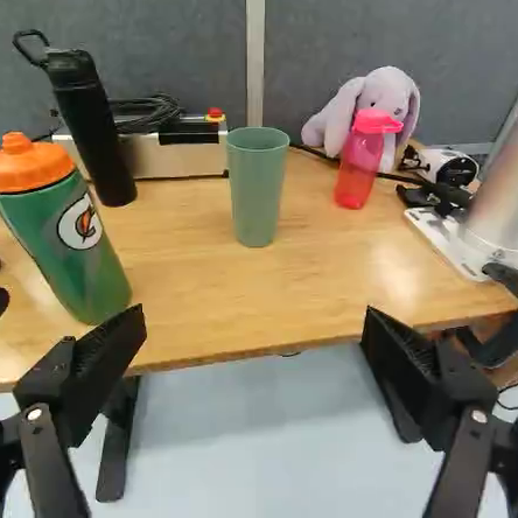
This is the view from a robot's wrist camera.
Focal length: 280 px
Given that the plush rabbit won't move, must the green cup go left or right to reach it?
Answer: right
Image-space vertical direction of the plush rabbit relative to the green cup: up or down?
Answer: up
Quick one: in the image, is the green cup right of the pink bottle or left of it?
Answer: left
Is the green cup more than 10 centimetres wide?
Answer: No.
